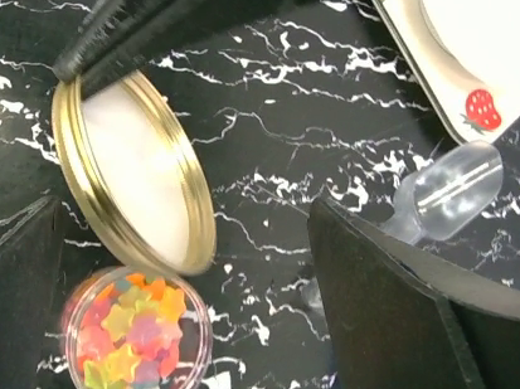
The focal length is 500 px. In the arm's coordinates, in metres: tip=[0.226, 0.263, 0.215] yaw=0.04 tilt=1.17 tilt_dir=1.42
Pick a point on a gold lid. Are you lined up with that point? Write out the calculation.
Gold lid: pixel (106, 220)
Going straight down, the gripper lands at: (156, 218)
Error right in the image ≈ -0.022 m
Error up in the image ≈ -0.004 m
Image right, in the arm's axes = (cos(yaw), sin(yaw)) = (cos(0.04), sin(0.04)) = (0.999, 0.040)
Image up, in the arm's axes = (-sin(yaw), cos(yaw)) = (-0.040, 0.999)
Move = error right × image right + error up × image up = -0.022 × (0.999, 0.040) + (-0.004) × (-0.040, 0.999) = (-0.022, -0.005) m
Goal = tip + move = (0.226, 0.263) + (-0.022, -0.005) = (0.204, 0.258) m
Distance to move = √((-0.022)² + (-0.005)²) = 0.023 m
Lined up (within 0.02 m)? 0.023 ≥ 0.02, so no
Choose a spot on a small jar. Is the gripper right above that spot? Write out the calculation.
Small jar: pixel (134, 325)
Going straight down, the gripper lands at: (156, 218)
Error right in the image ≈ 0.038 m (as if seen from straight overhead; perspective puts the point's pixel left of the landing spot)
Error up in the image ≈ -0.048 m
Image right, in the arm's axes = (cos(yaw), sin(yaw)) = (cos(0.04), sin(0.04)) = (0.999, 0.040)
Image up, in the arm's axes = (-sin(yaw), cos(yaw)) = (-0.040, 0.999)
Move = error right × image right + error up × image up = 0.038 × (0.999, 0.040) + (-0.048) × (-0.040, 0.999) = (0.040, -0.046) m
Goal = tip + move = (0.226, 0.263) + (0.040, -0.046) = (0.266, 0.217) m
Distance to move = √(0.040² + (-0.046)²) = 0.061 m
Lined up (within 0.02 m)? 0.061 ≥ 0.02, so no
